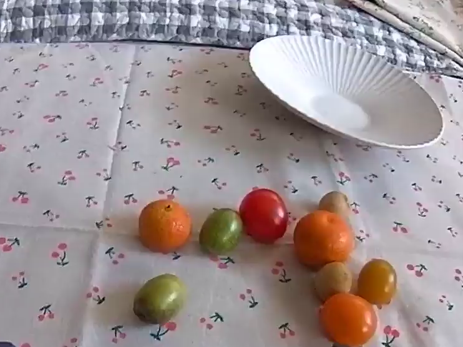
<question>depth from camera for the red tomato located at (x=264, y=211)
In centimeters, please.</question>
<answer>Approximately 32.8 cm</answer>
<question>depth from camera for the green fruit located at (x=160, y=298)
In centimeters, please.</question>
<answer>Approximately 27.7 cm</answer>
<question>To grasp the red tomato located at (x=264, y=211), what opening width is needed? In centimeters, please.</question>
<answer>Approximately 3.3 cm</answer>
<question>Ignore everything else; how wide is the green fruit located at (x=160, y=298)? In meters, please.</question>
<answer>Approximately 0.034 m</answer>
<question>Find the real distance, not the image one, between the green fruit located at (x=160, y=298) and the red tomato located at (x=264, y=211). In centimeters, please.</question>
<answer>Approximately 10.5 cm</answer>
